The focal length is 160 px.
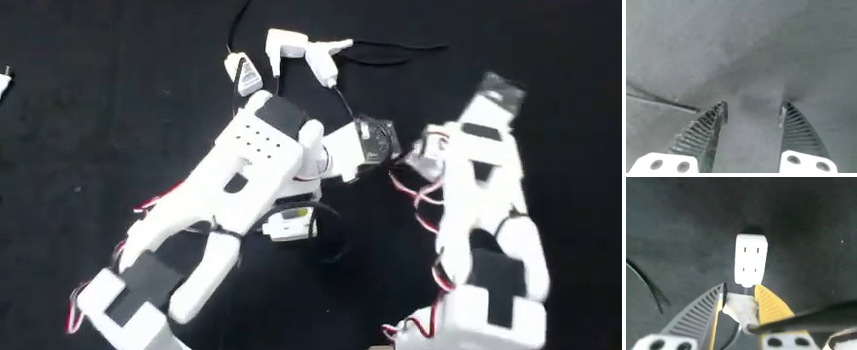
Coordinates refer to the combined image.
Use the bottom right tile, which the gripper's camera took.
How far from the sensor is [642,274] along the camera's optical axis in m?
0.189

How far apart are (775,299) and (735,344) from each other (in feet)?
0.518

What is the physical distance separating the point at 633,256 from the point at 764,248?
0.465ft

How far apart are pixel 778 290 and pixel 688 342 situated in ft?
0.458

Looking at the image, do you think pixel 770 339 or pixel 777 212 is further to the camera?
pixel 777 212

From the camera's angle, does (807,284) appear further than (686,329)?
Yes

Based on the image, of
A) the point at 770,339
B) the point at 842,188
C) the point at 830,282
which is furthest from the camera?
the point at 830,282

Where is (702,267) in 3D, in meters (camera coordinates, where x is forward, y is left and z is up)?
(0.183, 0.039, -0.007)

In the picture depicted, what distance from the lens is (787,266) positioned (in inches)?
7.10

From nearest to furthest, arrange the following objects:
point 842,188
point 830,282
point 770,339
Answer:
point 770,339 < point 842,188 < point 830,282

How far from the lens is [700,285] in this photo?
0.193m

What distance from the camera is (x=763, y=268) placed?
0.160m

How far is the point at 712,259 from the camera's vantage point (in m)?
0.179

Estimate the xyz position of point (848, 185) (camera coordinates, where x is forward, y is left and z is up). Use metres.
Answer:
(0.146, -0.099, 0.068)

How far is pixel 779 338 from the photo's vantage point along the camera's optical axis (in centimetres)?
7.7

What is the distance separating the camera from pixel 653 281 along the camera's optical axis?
7.57 inches

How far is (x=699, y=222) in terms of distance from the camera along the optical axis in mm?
163

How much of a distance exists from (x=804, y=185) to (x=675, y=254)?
0.144m

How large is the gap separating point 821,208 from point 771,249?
0.196ft

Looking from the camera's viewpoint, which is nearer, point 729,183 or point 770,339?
point 770,339

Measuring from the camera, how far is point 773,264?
17.9cm

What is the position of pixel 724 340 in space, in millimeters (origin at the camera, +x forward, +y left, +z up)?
(229, 19, -110)

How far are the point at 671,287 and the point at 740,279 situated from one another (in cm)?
8.8
